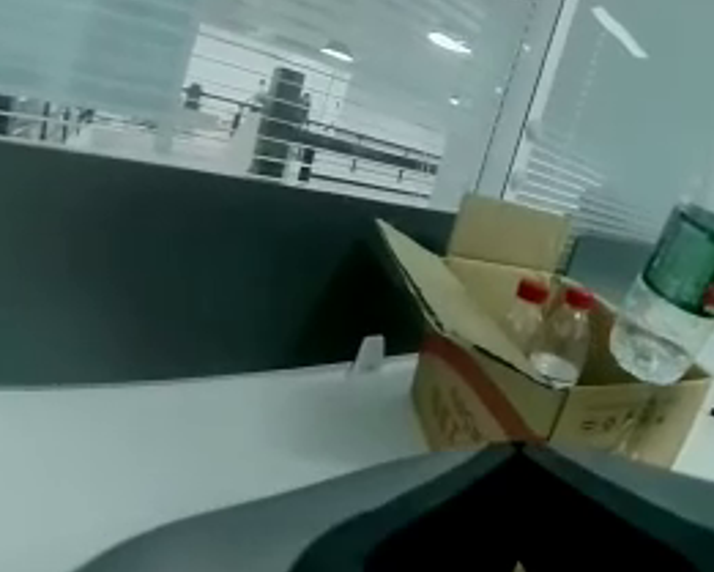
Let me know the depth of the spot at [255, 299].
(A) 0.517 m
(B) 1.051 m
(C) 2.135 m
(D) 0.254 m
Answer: (A) 0.517 m
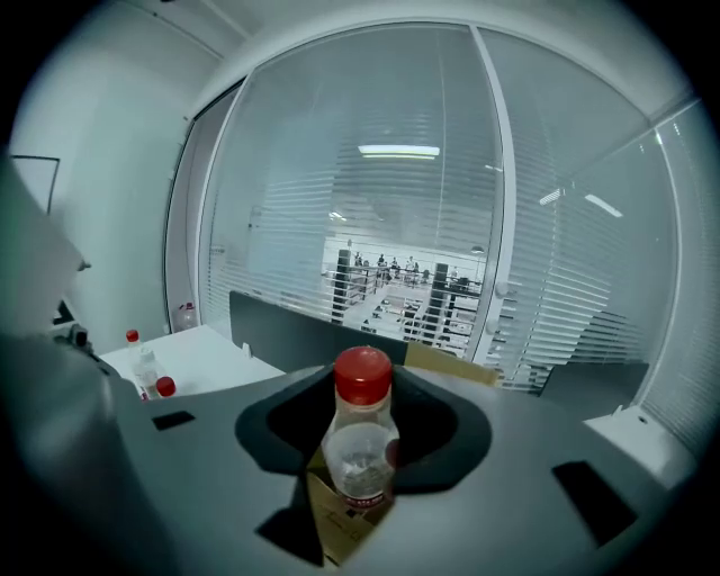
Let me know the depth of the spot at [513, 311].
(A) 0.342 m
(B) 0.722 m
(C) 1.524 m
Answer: (A) 0.342 m
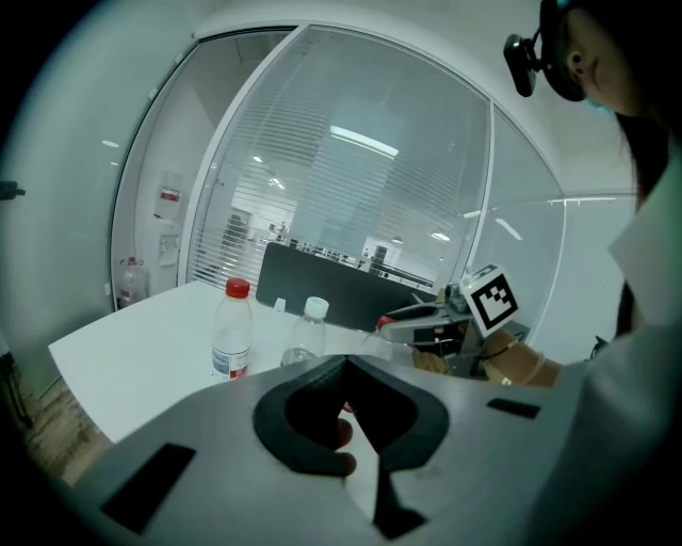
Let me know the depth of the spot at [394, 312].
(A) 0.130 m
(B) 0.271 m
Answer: (B) 0.271 m
